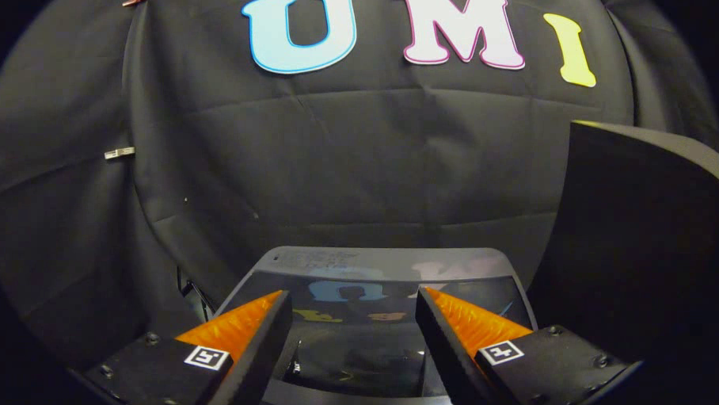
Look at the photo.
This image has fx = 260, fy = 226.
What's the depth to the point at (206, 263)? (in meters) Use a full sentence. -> The point at (206, 263) appears at a camera distance of 0.782 m.
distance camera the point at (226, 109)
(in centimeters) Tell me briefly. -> The point at (226, 109) is at a depth of 57.9 cm.
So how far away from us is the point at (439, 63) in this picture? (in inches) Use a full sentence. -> The camera is separated from the point at (439, 63) by 20.8 in.
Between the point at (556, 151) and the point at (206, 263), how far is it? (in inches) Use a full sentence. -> The segment joining the point at (206, 263) and the point at (556, 151) has a length of 48.1 in.
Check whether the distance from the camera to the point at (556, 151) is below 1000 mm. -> yes
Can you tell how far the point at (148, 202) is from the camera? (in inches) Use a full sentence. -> From the viewpoint of this photo, the point at (148, 202) is 26.0 in away.
